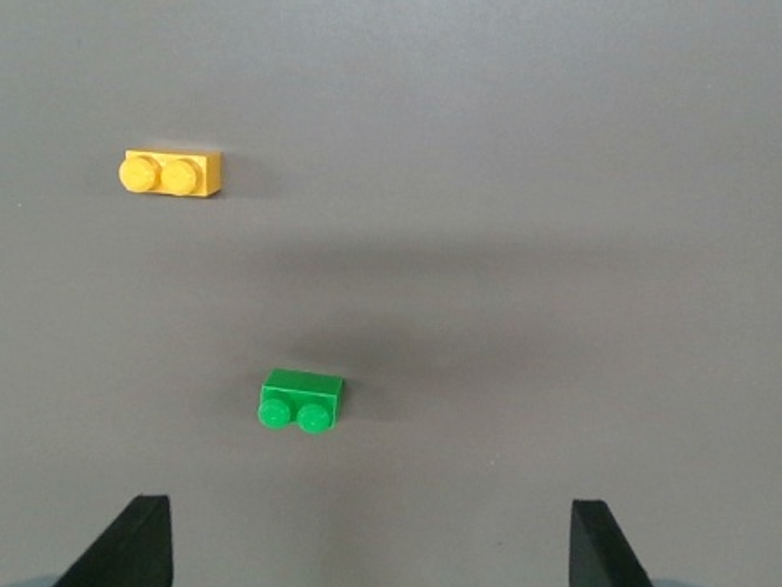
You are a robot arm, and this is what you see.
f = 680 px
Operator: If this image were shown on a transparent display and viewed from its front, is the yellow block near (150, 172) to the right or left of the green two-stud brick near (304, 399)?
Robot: left
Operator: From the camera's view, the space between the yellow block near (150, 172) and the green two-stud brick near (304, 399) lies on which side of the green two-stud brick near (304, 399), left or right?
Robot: left
